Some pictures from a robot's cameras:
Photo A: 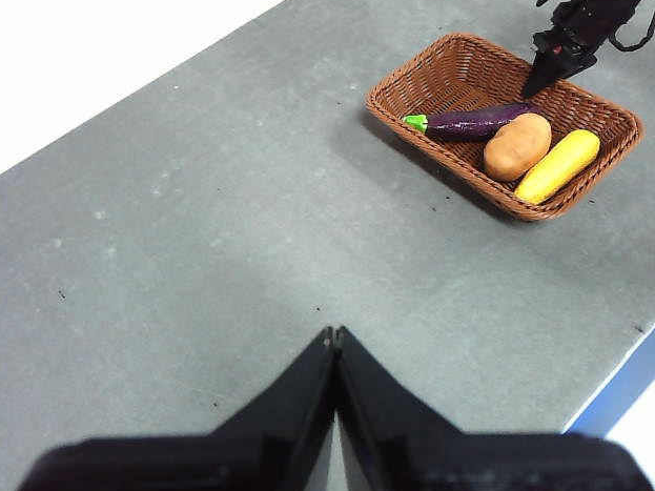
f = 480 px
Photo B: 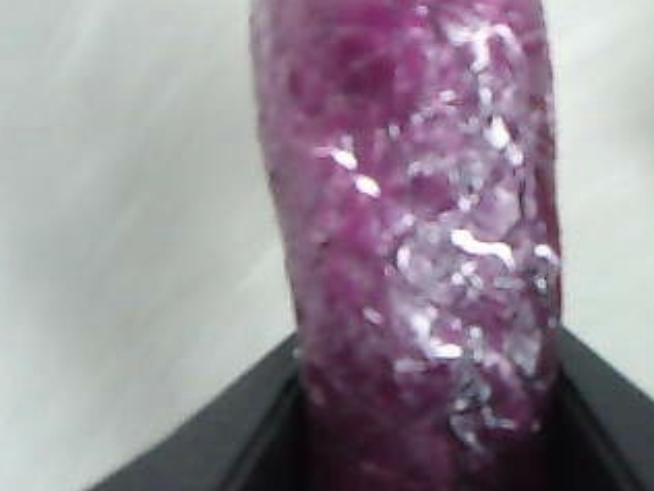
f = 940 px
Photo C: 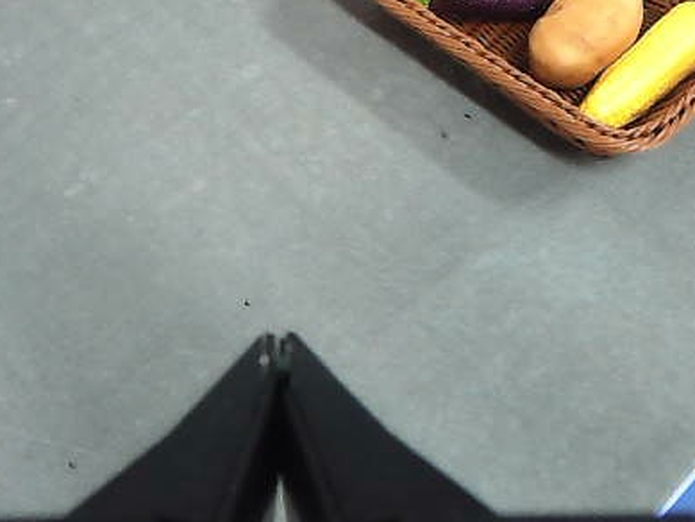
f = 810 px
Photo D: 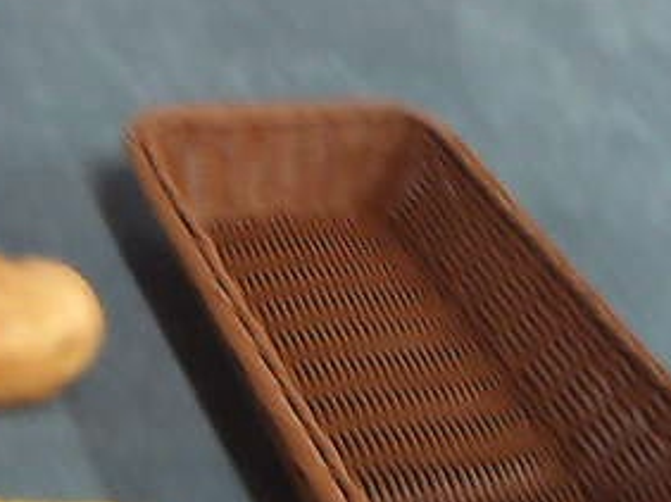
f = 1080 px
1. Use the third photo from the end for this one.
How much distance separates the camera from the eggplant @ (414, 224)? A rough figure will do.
9 centimetres.
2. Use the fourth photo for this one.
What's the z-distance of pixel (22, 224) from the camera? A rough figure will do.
53 centimetres.
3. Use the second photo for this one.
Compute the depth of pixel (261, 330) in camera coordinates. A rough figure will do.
40 centimetres.
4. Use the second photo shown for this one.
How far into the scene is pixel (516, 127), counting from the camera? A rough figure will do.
9 centimetres.
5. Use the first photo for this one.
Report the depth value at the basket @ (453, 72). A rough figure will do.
68 centimetres.
